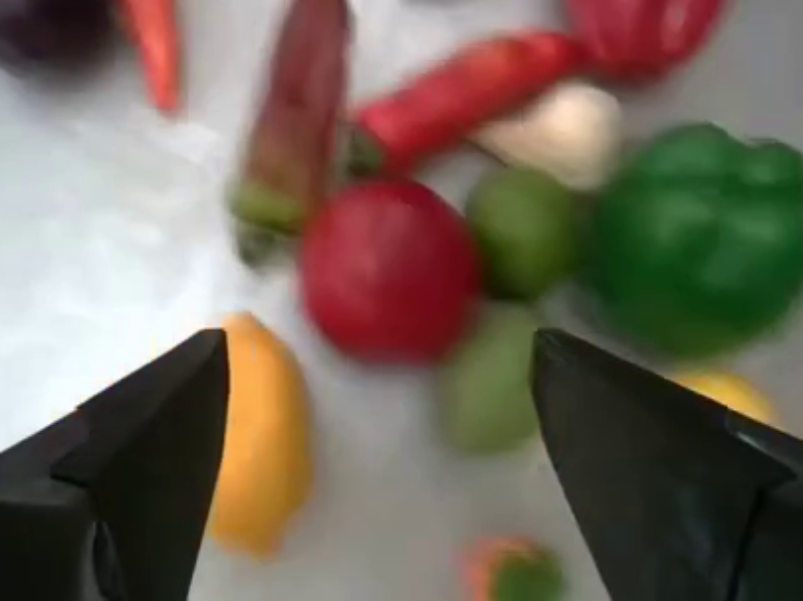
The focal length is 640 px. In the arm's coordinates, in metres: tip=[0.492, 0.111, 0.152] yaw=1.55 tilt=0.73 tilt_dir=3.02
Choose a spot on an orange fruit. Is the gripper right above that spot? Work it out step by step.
Orange fruit: pixel (244, 433)
Spot straight below the gripper: (317, 442)
Gap right in the image: about -0.026 m
Gap up in the image: about -0.001 m
Image right, in the arm's axes = (cos(yaw), sin(yaw)) = (cos(1.55), sin(1.55)) = (0.021, 1.000)
Image up, in the arm's axes = (-sin(yaw), cos(yaw)) = (-1.000, 0.021)
Move = gap right * image right + gap up * image up = -0.026 * (0.021, 1.000) + (-0.001) * (-1.000, 0.021) = (0.000, -0.026) m
Goal = tip + move = (0.492, 0.111) + (0.000, -0.026) = (0.492, 0.085) m
Length of the move = sqrt(0.000^2 + (-0.026)^2) = 0.026 m
Lined up (within 0.02 m)? 0.026 >= 0.02, so no
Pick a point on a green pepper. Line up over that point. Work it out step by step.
Green pepper: pixel (702, 235)
Spot straight below the gripper: (317, 442)
Gap right in the image: about 0.119 m
Gap up in the image: about 0.057 m
Image right, in the arm's axes = (cos(yaw), sin(yaw)) = (cos(1.55), sin(1.55)) = (0.021, 1.000)
Image up, in the arm's axes = (-sin(yaw), cos(yaw)) = (-1.000, 0.021)
Move = gap right * image right + gap up * image up = 0.119 * (0.021, 1.000) + 0.057 * (-1.000, 0.021) = (-0.055, 0.120) m
Goal = tip + move = (0.492, 0.111) + (-0.055, 0.120) = (0.437, 0.231) m
Length of the move = sqrt((-0.055)^2 + 0.120^2) = 0.132 m
Already lined up (within 0.02 m)? 0.132 >= 0.02, so no
